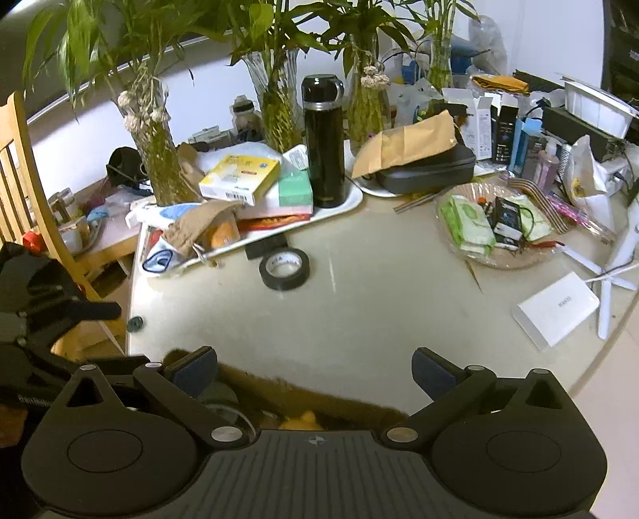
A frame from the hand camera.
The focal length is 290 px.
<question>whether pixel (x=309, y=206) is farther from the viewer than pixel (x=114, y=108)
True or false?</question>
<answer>false</answer>
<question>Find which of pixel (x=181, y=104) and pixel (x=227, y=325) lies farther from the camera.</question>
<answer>pixel (x=181, y=104)</answer>
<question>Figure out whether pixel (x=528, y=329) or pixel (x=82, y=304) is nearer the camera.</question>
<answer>pixel (x=82, y=304)</answer>
